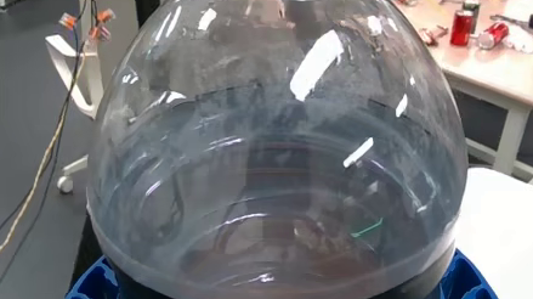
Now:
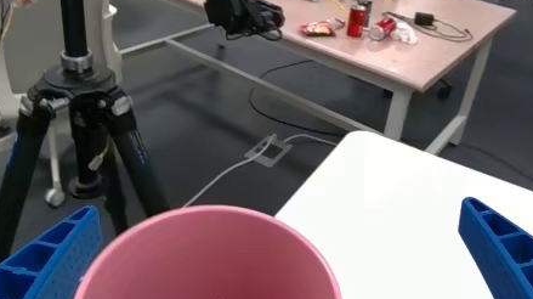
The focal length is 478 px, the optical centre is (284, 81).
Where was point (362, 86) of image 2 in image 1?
[463, 93]
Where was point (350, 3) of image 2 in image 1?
[453, 6]
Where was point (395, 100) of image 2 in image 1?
[510, 119]
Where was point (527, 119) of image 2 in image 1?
out of view
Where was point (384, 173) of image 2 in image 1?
[511, 226]
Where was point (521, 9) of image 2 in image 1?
out of view
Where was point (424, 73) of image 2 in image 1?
out of view
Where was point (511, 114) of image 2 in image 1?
out of view
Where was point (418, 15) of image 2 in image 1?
out of view
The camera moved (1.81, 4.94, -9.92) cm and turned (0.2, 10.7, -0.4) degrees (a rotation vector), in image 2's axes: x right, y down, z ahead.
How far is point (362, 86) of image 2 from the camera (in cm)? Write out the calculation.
Same point in image 1: (463, 93)
Lens distortion: small
Corrected for the turn = (463, 93) rotated by (-0.2, -10.7, 0.4) degrees = (367, 95)
Shift in y = 95 - 86 = 9 px, too small to triangulate
Depth ≈ 300.0 cm
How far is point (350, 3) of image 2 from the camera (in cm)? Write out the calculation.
Same point in image 1: (453, 6)
Lens distortion: small
Corrected for the turn = (453, 6) rotated by (-0.2, -10.7, 0.4) degrees = (358, 12)
Shift in y = 12 - 3 = 9 px, too small to triangulate
Depth ≈ 195.6 cm
